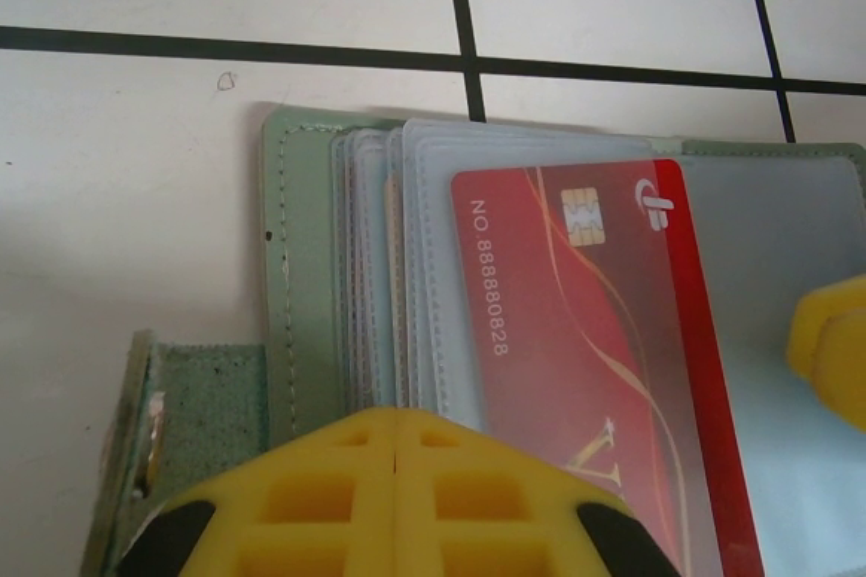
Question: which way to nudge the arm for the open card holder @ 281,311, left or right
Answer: left

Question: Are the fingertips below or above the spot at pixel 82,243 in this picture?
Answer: below

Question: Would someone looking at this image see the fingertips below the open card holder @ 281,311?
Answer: yes

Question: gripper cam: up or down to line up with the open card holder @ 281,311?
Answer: up

